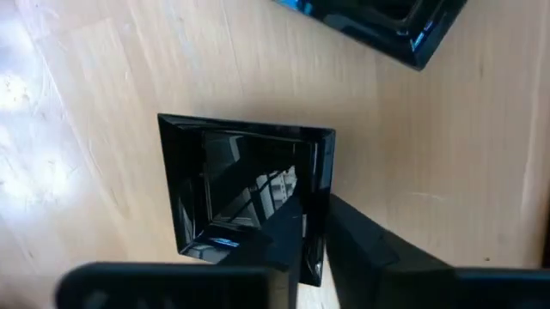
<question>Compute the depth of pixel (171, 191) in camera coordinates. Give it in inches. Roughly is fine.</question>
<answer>That's 4 inches.</answer>
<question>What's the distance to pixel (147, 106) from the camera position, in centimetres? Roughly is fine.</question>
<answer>The camera is 11 centimetres from pixel (147, 106).</answer>
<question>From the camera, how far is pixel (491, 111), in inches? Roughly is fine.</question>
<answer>Close to 3 inches.</answer>
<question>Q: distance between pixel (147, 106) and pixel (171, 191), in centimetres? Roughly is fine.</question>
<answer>About 4 centimetres.</answer>
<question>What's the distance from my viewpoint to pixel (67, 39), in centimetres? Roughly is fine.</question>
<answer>Depth: 11 centimetres.</answer>
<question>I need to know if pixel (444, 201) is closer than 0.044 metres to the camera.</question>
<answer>no</answer>
